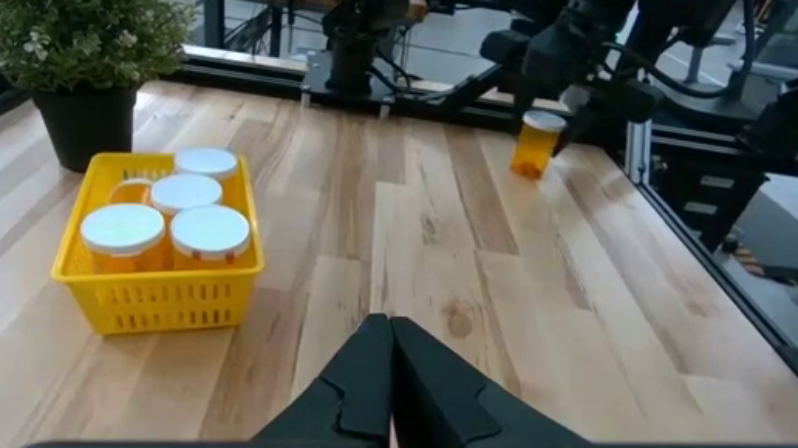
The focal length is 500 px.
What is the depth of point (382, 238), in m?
0.437
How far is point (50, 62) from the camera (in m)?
0.356
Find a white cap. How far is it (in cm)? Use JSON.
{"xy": [122, 227], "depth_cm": 28.6}
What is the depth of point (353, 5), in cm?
61.0
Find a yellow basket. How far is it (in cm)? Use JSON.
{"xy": [133, 303], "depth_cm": 29.0}
